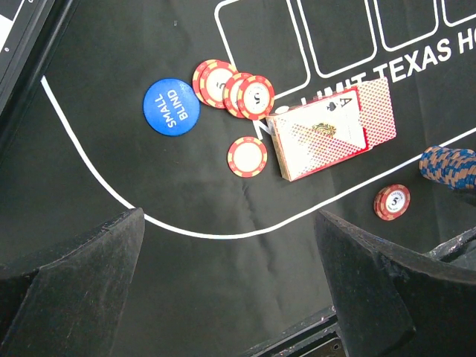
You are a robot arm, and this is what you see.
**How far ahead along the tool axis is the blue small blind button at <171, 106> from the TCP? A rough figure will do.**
Roughly 0.13 metres ahead of the tips.

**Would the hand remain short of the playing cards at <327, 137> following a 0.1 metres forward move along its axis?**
yes

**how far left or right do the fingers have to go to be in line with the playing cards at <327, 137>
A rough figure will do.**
Should be 0.09 metres right.

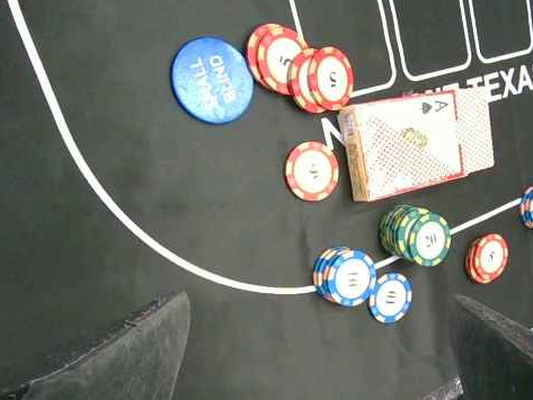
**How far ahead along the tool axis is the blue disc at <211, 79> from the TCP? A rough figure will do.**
Roughly 0.16 metres ahead of the tips.

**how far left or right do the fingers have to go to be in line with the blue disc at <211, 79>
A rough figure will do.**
Should be 0.06 metres left.

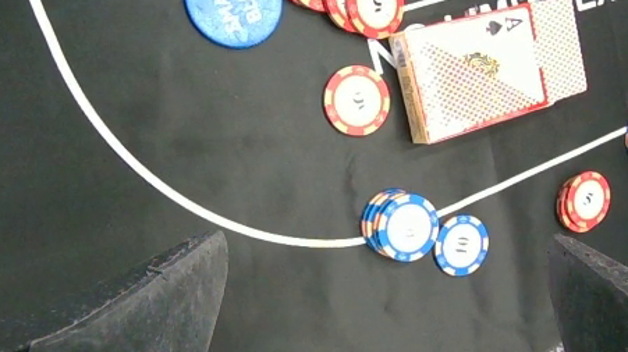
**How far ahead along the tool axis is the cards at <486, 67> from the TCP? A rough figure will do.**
Roughly 0.18 metres ahead of the tips.

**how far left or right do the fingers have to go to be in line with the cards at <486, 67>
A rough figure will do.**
Should be 0.06 metres right.

